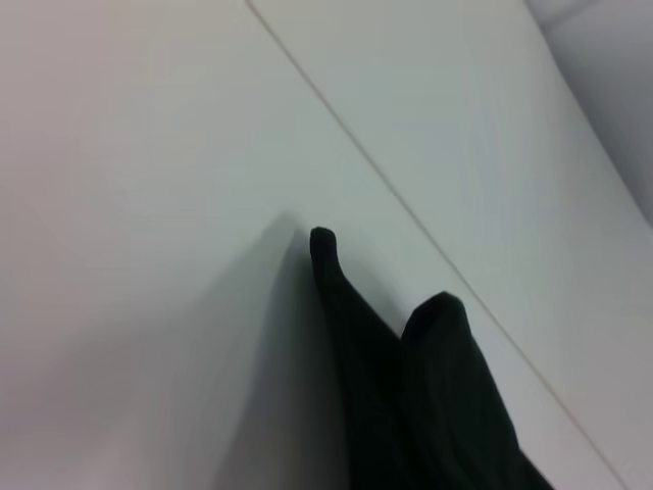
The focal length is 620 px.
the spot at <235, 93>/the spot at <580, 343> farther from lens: spot at <580, 343>
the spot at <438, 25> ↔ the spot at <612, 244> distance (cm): 37
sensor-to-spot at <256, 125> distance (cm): 30
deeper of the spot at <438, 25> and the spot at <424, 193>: spot at <438, 25>
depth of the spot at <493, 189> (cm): 51
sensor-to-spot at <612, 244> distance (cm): 74
